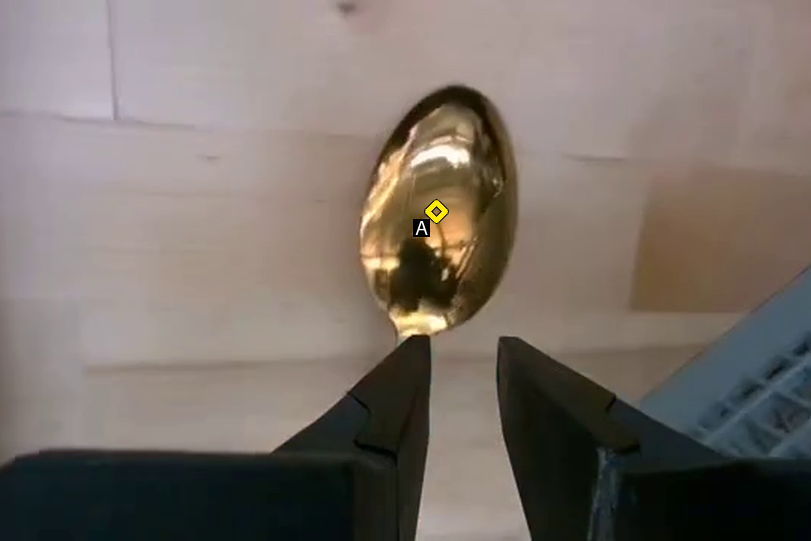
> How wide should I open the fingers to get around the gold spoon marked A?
4.3 cm
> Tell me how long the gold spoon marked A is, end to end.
6.5 cm
